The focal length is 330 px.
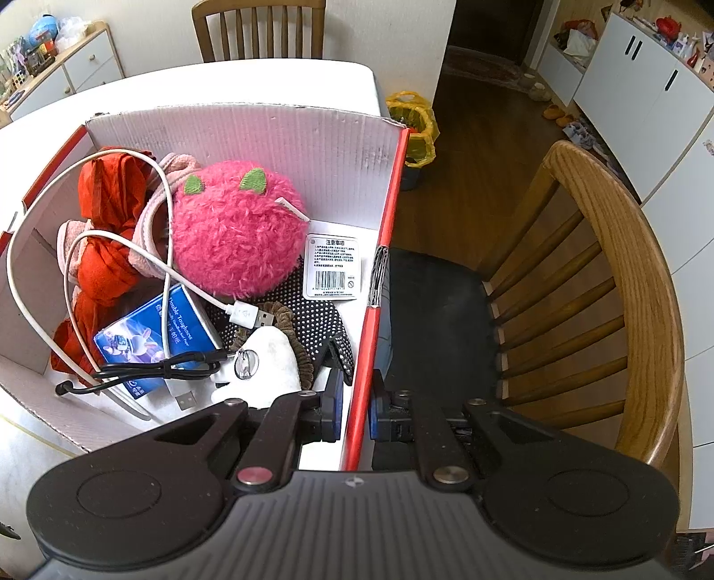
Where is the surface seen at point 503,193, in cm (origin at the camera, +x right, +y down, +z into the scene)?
(64.4, -57.9, 137.0)

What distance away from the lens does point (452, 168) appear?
1.404 meters

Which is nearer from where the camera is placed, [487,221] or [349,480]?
[349,480]

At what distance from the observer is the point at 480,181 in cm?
138.7

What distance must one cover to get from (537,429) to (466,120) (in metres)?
2.043

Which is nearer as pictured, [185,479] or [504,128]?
[185,479]

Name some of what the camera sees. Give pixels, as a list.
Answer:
- wooden chair (625,277)
- fluffy pink plush ball (232,232)
- blue packet (147,339)
- cardboard box (250,134)
- black dotted glove (313,312)
- barcode tag (331,267)

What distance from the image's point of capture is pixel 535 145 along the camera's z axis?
156.8 cm

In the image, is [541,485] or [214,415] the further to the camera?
[214,415]

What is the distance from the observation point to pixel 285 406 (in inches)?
3.70

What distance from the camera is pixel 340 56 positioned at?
33.71 inches

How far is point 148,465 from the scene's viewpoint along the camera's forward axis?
2.10 inches

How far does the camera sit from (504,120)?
5.464 feet

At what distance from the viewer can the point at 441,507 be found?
0.051 metres

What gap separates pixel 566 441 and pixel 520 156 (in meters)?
1.906

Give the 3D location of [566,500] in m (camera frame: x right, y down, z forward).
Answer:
(0.037, 0.034, 0.046)

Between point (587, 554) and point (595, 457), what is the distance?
2.9cm

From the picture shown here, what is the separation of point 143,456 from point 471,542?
0.219ft
